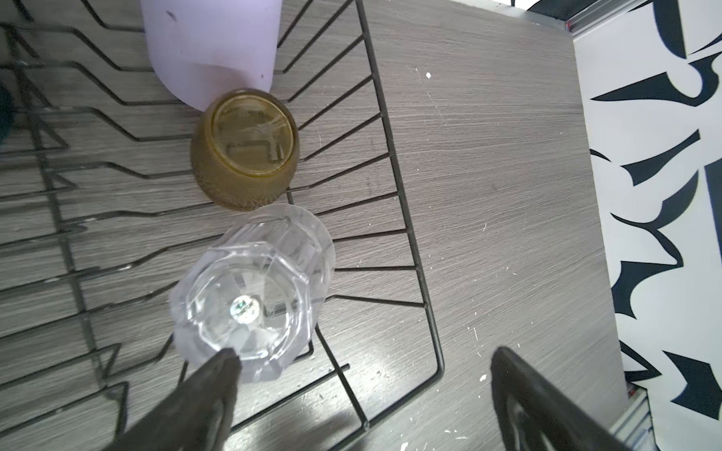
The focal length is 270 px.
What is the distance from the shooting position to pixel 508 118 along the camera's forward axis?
1.386ft

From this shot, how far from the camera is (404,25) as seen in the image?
1.098 ft

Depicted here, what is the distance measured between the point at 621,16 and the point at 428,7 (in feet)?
1.54

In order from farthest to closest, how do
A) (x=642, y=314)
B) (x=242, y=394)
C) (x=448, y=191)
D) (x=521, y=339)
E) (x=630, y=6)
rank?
(x=642, y=314) > (x=630, y=6) > (x=521, y=339) > (x=448, y=191) > (x=242, y=394)

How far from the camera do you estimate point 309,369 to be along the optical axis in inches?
10.28

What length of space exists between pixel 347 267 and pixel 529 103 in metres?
0.42

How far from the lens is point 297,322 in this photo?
0.14 meters

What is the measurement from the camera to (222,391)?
3.49 inches

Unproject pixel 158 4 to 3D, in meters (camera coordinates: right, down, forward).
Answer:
(-0.102, -0.104, 0.129)

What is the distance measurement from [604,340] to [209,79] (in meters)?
0.73

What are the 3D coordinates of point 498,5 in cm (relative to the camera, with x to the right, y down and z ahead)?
(23.9, -36.0, 45.0)

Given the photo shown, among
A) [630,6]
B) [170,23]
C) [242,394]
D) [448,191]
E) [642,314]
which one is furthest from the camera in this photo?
[642,314]

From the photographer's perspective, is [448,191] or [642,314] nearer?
[448,191]

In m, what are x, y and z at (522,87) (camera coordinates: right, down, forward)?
(0.274, -0.220, 0.445)

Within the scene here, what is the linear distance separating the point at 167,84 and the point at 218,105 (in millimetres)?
89

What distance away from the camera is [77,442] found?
0.18 m

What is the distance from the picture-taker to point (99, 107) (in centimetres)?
19.0

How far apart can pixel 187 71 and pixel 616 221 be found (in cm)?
78.4

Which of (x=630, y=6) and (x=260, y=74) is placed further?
(x=630, y=6)

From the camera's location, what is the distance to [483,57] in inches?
15.84

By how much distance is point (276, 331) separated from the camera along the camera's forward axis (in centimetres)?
13.9

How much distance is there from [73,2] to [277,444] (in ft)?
1.20
